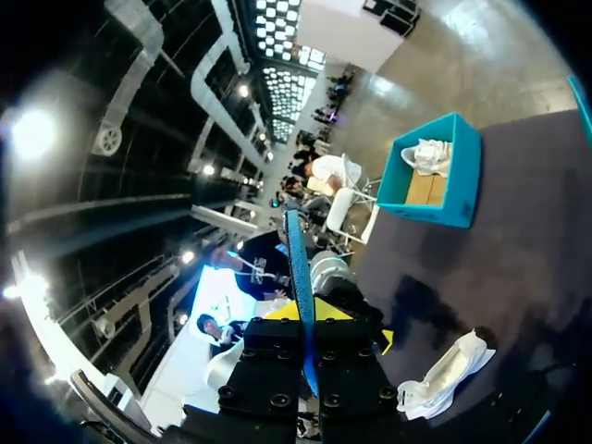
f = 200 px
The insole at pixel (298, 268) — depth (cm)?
10 cm.

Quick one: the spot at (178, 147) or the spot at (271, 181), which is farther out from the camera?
The spot at (271, 181).

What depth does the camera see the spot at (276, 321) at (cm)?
9 cm.

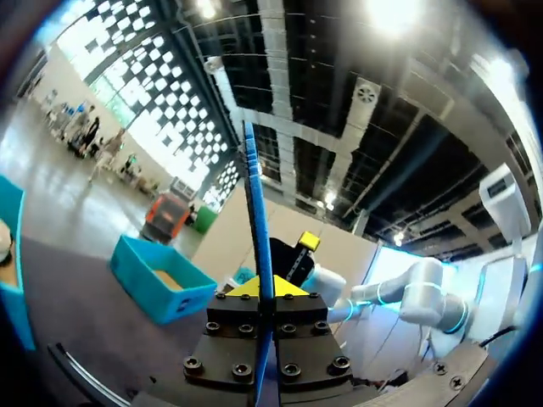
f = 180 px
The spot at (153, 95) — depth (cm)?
496 cm.

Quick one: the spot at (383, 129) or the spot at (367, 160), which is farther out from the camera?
The spot at (367, 160).

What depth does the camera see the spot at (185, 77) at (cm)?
566 cm.

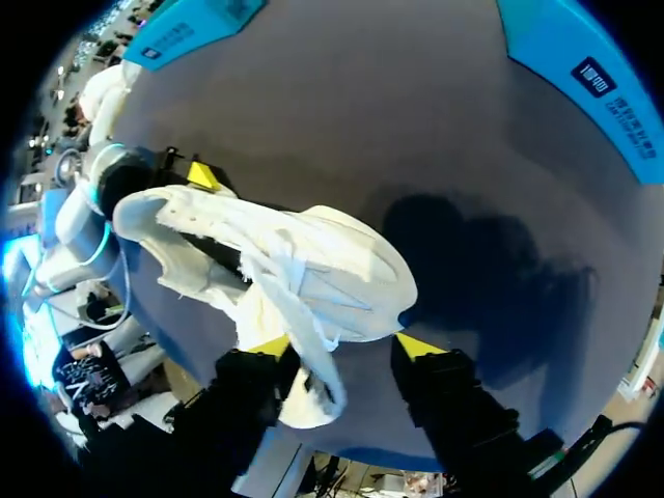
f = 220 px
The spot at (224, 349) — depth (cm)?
26 cm.

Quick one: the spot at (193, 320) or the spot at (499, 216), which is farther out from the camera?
The spot at (193, 320).

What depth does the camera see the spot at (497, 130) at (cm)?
15 cm.

